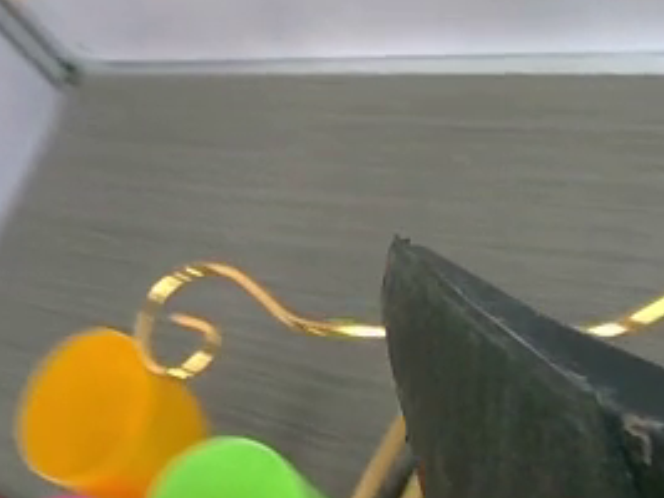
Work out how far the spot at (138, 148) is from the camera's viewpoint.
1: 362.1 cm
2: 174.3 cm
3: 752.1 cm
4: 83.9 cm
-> 4: 83.9 cm
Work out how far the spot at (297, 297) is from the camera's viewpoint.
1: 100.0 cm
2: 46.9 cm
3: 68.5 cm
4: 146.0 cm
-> 3: 68.5 cm
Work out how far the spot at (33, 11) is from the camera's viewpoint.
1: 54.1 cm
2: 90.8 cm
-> 2: 90.8 cm
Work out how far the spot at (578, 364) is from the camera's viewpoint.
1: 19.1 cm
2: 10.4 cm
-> 2: 10.4 cm
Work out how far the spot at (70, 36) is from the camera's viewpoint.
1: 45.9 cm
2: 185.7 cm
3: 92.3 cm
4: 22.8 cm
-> 3: 92.3 cm
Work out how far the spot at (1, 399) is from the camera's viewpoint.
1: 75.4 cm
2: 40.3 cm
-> 1: 75.4 cm
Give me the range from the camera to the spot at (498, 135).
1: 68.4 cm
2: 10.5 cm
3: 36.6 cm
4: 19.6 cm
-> 1: 68.4 cm
